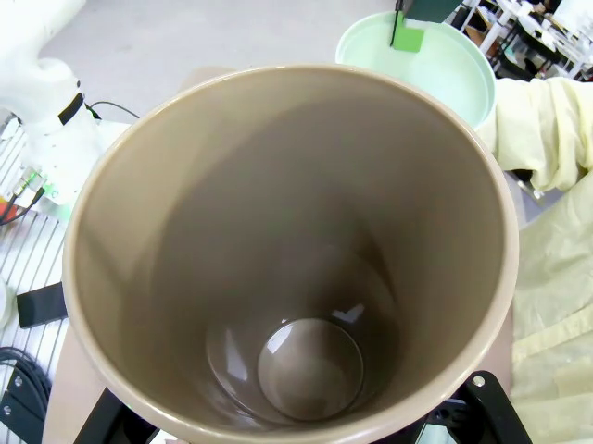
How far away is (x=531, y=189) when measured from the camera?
188.1 centimetres

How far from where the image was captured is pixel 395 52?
0.732 feet

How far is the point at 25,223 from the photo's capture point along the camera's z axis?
490 mm

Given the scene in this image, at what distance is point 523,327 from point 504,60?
2.281 m

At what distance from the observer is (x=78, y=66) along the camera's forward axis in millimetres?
1603

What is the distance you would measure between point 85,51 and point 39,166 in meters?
1.881

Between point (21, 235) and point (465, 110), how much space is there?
2.309 feet

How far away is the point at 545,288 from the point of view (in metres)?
0.381

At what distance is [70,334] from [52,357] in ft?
0.599

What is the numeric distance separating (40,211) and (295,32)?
205.7cm

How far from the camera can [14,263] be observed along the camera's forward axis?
0.455 meters

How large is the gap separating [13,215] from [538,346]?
0.883 metres

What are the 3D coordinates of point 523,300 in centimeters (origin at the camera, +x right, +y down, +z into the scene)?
(33.3, 10.6, 42.1)

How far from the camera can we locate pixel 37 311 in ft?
1.392

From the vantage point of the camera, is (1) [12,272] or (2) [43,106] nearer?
(2) [43,106]

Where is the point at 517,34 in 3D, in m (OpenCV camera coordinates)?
(1.485, -1.339, 1.684)

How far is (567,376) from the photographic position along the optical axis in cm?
30.0

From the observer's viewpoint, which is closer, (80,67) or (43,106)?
(43,106)

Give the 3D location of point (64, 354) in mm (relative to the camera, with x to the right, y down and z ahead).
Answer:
(-275, 146, 304)

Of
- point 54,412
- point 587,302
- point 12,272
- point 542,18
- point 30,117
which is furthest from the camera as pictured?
point 542,18

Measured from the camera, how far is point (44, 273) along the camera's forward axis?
46.2 centimetres

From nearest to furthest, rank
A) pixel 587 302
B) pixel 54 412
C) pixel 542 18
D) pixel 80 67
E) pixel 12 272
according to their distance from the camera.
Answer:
pixel 54 412 < pixel 587 302 < pixel 12 272 < pixel 80 67 < pixel 542 18

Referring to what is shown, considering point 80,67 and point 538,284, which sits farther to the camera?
point 80,67
